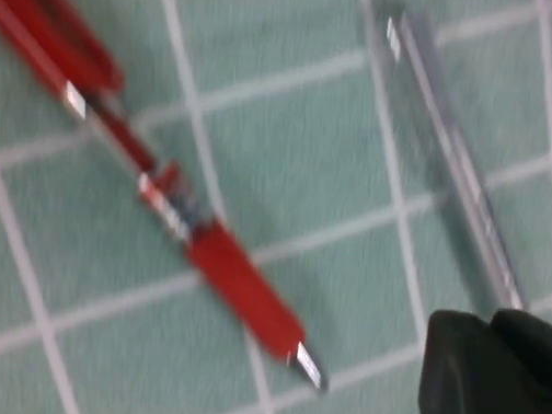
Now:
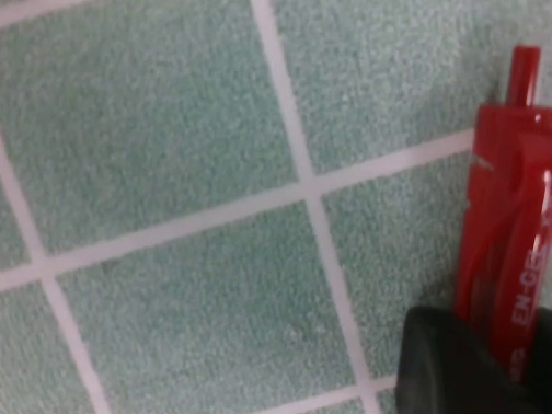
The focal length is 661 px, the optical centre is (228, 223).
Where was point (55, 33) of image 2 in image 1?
out of view
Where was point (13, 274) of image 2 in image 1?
out of view
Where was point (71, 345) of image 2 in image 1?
out of view
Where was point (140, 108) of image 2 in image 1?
out of view
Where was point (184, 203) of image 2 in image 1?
out of view
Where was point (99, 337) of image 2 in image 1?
out of view
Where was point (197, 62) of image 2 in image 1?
out of view
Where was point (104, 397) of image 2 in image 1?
out of view
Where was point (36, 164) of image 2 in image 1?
out of view
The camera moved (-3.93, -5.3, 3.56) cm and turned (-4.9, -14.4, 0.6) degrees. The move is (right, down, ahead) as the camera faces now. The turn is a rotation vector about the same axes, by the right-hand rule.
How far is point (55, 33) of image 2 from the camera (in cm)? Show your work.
Same point in image 1: out of view, so can't triangulate
Depth: about 10.4 cm
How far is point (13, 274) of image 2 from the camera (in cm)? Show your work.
Same point in image 1: out of view, so can't triangulate
Depth: about 11.4 cm
